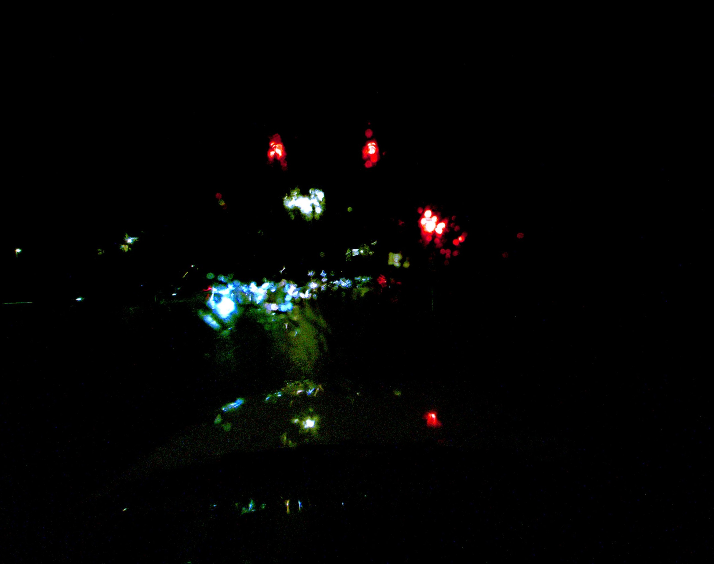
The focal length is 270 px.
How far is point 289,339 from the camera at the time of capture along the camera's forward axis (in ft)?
23.5

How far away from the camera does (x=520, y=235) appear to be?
17.0 feet

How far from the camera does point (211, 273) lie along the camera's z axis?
31.9 m

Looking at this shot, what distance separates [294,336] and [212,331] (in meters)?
2.80

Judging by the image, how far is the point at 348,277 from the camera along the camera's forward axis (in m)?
70.8

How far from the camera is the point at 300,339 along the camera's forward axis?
720 centimetres

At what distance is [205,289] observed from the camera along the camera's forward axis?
1404 inches

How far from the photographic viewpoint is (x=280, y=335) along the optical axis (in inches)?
298

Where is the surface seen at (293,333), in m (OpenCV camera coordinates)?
(-2.06, 1.57, 8.03)

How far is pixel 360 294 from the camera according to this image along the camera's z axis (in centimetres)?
7072

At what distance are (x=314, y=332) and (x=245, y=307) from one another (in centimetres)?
1299

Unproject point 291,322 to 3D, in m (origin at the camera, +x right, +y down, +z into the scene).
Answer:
(-2.61, 1.55, 9.91)

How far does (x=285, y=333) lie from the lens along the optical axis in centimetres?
779

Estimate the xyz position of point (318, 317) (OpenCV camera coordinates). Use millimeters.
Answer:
(-1875, 1545, 11377)
